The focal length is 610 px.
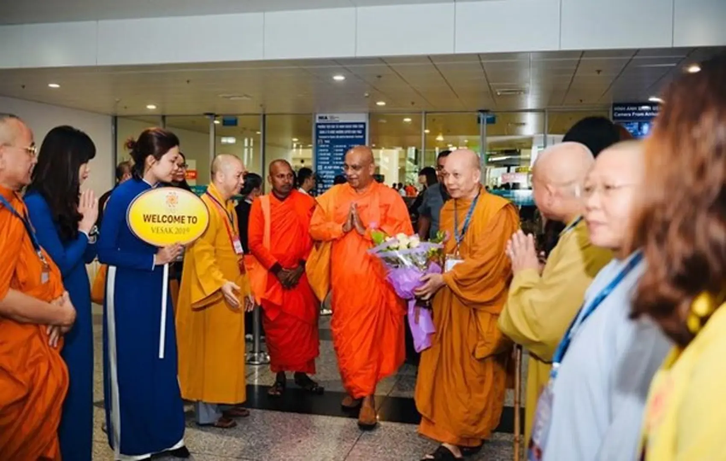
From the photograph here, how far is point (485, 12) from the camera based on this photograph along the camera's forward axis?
21.1ft

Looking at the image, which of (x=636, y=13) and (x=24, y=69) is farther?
(x=24, y=69)

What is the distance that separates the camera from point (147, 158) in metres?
3.12

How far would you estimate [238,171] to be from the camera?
3.88m

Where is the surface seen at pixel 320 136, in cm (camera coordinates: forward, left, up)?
(1173, 81, 181)

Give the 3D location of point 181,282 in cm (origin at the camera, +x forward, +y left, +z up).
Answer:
(372, 110, -32)

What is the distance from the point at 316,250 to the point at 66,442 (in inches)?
82.0

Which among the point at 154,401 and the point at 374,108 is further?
the point at 374,108

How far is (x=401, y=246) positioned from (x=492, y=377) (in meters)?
0.86

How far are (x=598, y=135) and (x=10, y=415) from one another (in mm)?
2335

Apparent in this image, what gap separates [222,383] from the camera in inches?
146

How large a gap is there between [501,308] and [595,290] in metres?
1.98

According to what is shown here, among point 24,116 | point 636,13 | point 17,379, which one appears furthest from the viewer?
point 24,116

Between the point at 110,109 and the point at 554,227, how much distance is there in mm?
11192

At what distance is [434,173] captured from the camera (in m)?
6.30

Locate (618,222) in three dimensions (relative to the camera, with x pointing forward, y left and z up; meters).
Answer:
(1.25, -0.53, 0.02)

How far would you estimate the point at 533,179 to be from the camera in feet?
7.01

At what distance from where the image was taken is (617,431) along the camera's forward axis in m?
1.06

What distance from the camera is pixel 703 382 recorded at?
722mm

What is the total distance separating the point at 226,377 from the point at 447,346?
1.37 metres

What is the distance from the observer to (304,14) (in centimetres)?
688

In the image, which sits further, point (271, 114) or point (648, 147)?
point (271, 114)

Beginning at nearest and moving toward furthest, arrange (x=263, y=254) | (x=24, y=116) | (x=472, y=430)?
(x=472, y=430)
(x=263, y=254)
(x=24, y=116)
